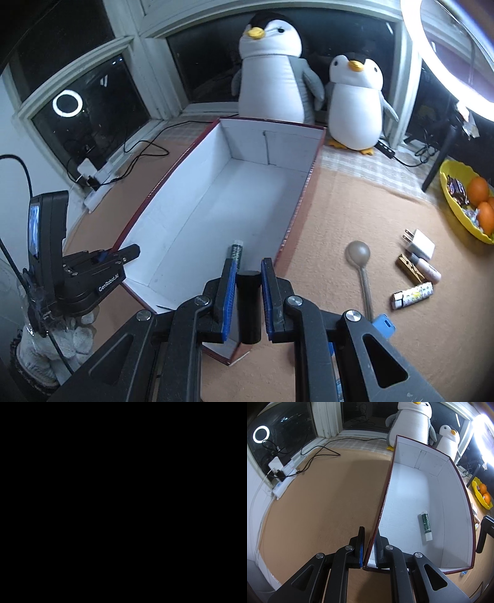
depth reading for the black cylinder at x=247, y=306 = 4.3 in
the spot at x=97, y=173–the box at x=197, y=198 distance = 14.0 in
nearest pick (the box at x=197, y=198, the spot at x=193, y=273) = the spot at x=193, y=273
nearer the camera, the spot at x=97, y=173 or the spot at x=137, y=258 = the spot at x=137, y=258
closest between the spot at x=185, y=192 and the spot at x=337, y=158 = the spot at x=185, y=192
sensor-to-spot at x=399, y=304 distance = 7.0 in
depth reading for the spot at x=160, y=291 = 10.1 in
